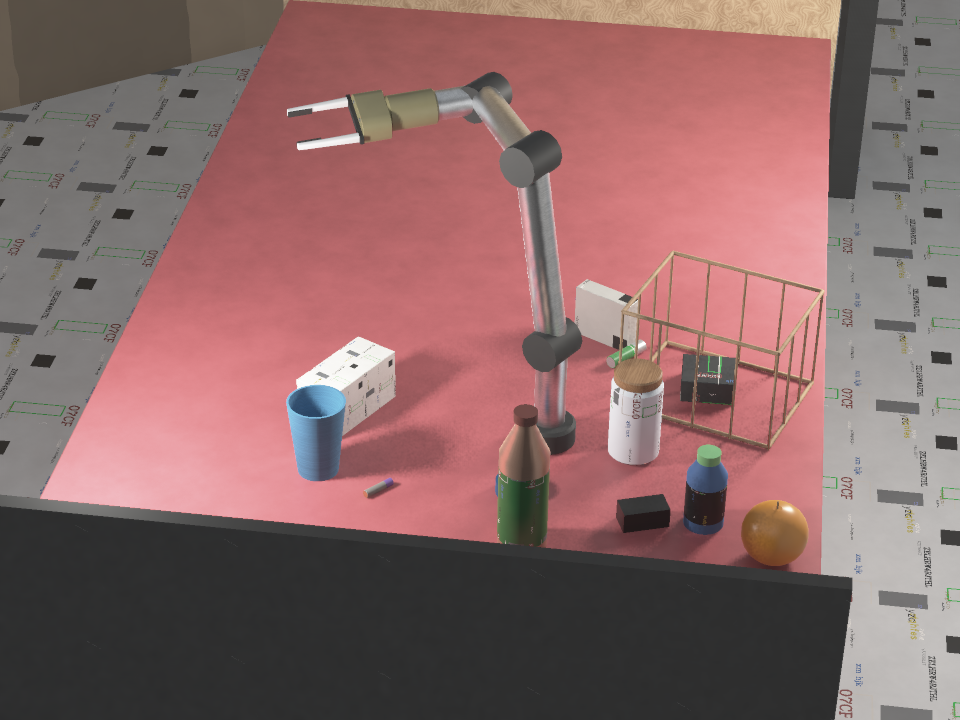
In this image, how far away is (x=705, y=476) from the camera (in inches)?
110.97

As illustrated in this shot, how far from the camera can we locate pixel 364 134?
10.050 ft

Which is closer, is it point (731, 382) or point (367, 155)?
point (731, 382)

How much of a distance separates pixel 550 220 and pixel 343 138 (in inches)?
14.56

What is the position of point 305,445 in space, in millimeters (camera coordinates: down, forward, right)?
(111, 2907, -226)

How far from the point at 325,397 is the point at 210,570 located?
53.1 centimetres

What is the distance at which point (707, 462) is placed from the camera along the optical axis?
2.81 metres

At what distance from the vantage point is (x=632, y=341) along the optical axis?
321.1 cm

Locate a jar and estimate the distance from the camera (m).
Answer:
(635, 412), 2.929 m

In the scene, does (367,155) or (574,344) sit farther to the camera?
(367,155)

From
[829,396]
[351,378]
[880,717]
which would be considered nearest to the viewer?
[351,378]

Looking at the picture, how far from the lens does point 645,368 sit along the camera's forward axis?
293.9 cm

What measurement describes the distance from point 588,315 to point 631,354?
89 mm

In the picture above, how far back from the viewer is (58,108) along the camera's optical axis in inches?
206.13

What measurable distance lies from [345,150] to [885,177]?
173.2 centimetres

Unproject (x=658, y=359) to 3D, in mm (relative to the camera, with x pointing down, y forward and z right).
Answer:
(-1, 3024, 240)

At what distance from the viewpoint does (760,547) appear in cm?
277.2

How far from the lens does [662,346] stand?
3213 mm
